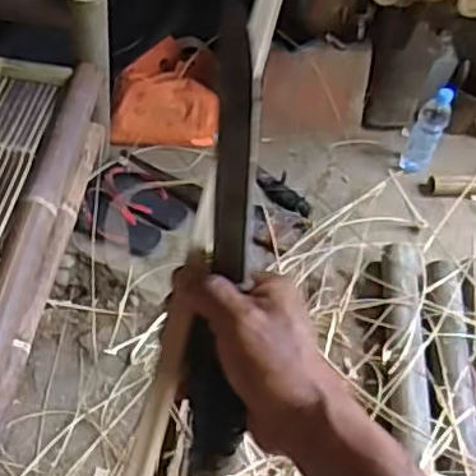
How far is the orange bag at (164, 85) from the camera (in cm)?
180.1
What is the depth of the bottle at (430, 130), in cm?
166.0
